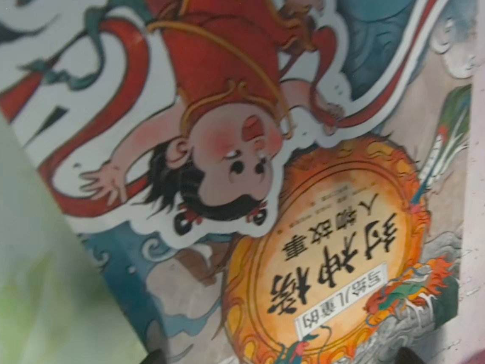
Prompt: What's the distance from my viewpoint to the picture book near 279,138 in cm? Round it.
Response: 10

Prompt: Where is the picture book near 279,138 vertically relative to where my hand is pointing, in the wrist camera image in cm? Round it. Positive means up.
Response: 6

